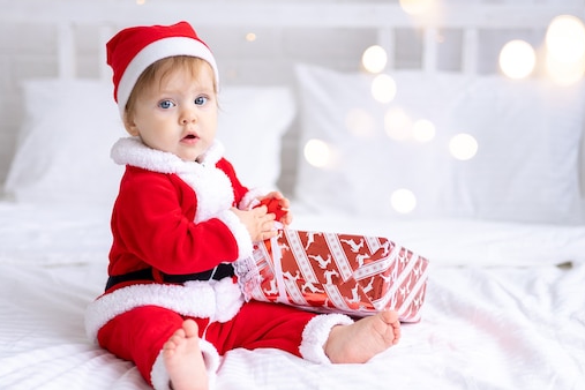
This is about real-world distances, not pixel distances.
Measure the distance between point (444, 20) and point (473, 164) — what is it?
1.48ft

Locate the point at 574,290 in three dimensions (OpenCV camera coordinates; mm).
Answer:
(476, 161, 1321)

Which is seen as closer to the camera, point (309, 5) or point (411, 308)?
point (411, 308)

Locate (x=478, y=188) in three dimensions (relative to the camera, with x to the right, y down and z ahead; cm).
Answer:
(46, -2, 191)

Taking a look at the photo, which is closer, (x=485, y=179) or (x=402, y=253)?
(x=402, y=253)

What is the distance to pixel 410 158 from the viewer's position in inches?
74.9

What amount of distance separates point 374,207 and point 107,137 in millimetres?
694

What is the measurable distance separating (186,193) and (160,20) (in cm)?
116

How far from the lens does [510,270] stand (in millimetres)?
1468

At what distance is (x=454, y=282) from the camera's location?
138 cm

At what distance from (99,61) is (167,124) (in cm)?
138

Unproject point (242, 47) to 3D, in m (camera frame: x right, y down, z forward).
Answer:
(-0.15, -0.45, 2.33)

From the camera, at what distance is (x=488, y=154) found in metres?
1.93

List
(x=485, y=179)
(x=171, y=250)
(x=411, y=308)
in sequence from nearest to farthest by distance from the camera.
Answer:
1. (x=171, y=250)
2. (x=411, y=308)
3. (x=485, y=179)

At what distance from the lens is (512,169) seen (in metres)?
1.91

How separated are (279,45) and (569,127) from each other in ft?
2.86

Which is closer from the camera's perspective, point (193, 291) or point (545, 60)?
point (193, 291)

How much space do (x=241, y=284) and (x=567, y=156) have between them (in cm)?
116

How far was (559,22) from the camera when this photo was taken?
214 cm

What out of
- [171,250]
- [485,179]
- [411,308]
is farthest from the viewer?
[485,179]

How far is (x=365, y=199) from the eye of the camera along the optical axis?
191 centimetres

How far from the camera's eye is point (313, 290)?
109cm

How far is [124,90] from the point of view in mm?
1066
